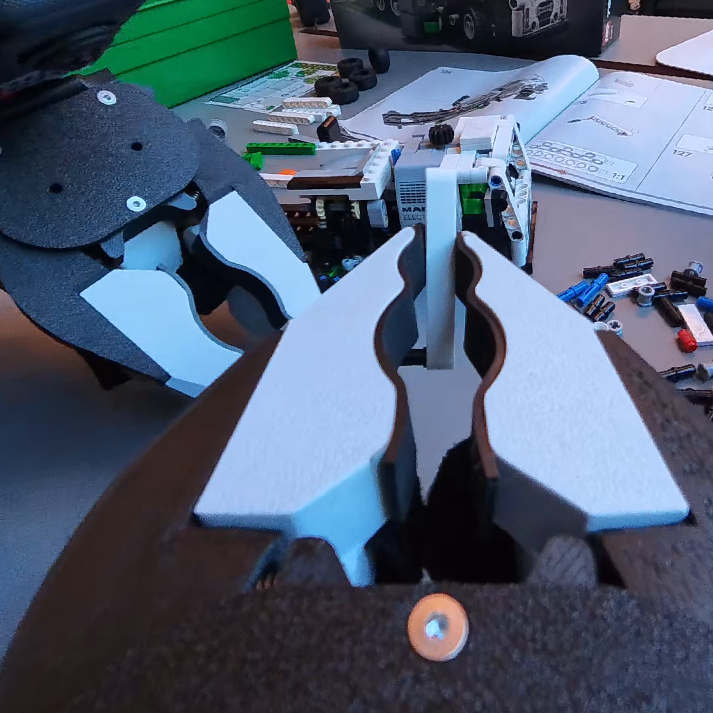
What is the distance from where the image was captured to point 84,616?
6.6 centimetres

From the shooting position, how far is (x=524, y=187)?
0.800 feet

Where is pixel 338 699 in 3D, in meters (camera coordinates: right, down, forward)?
(0.000, 0.030, 0.051)

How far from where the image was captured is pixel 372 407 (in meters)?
0.082

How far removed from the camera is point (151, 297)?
19.2 cm

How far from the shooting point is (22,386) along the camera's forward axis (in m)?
0.300

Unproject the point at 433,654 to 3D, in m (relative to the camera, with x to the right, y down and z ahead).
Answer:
(0.009, 0.029, 0.055)

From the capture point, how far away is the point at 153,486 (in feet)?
0.253

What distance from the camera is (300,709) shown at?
0.168 feet

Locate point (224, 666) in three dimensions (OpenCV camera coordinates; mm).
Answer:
(-11, 28, 55)

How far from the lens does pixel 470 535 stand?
7.02 inches

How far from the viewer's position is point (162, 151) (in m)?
0.194
